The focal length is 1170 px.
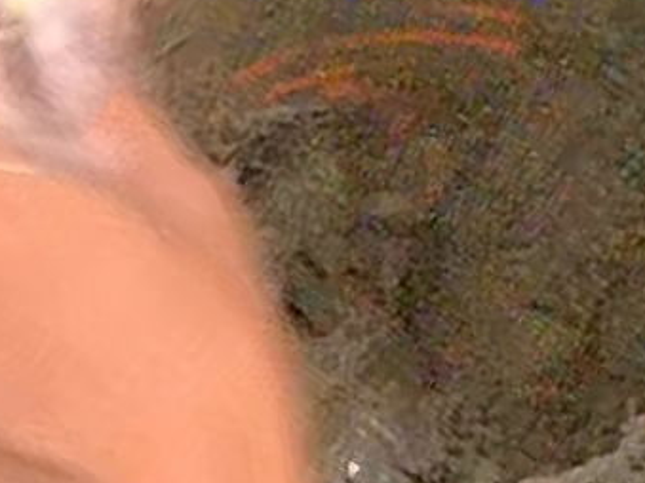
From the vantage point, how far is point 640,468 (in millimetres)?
336

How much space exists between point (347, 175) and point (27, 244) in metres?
0.33

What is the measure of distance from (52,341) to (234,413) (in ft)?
0.10

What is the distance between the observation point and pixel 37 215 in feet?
0.62

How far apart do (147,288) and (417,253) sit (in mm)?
325

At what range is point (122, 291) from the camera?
7.58 inches

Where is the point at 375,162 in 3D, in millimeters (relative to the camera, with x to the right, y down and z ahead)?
(23, -35, 511)

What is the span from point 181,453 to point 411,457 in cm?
26.1

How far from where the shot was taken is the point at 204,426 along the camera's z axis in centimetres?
19.0

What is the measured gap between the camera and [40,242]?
0.19 meters

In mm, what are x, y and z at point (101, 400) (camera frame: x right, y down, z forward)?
(-34, 25, 185)

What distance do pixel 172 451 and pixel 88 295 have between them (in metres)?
0.03

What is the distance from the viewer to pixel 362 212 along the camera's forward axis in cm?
51.1

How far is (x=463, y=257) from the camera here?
1.680 feet

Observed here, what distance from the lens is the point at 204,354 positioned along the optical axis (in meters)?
0.20

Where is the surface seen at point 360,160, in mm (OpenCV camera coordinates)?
(17, -35, 511)

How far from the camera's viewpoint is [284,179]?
19.85 inches
